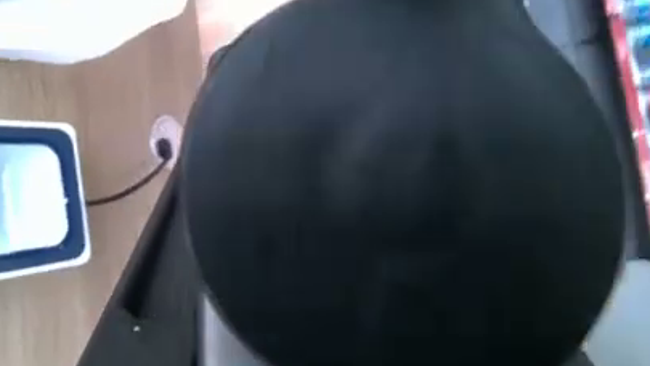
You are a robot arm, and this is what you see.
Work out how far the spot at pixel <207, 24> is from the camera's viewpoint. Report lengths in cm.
62.3 cm.
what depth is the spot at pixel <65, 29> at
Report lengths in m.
0.298 m.
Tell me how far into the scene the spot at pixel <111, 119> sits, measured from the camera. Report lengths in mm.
462 mm.
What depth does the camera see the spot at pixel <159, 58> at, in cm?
54.4 cm.
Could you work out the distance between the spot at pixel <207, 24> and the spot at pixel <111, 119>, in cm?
21.5 cm.
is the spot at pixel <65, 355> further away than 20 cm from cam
Yes.
